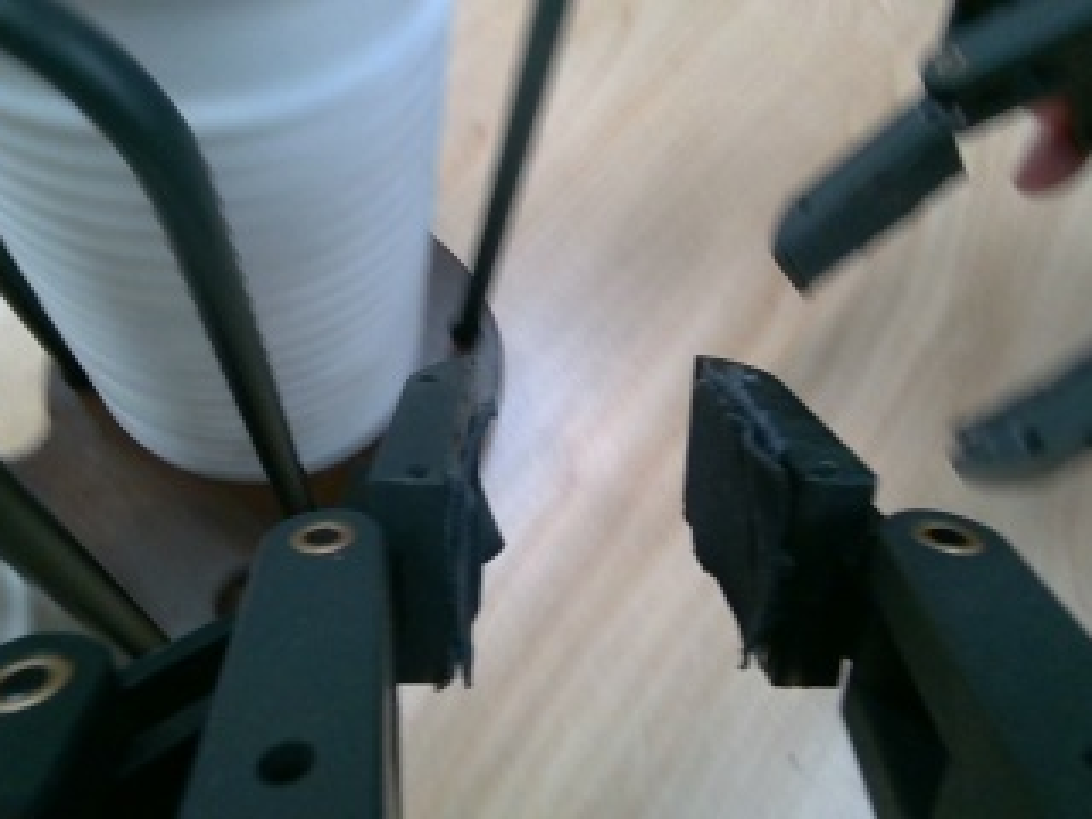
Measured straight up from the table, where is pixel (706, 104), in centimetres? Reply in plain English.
Its height is 0.0 cm.

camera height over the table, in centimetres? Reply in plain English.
The camera is at 16.8 cm.

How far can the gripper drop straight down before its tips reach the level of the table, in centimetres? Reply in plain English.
The drop is 6.9 cm.

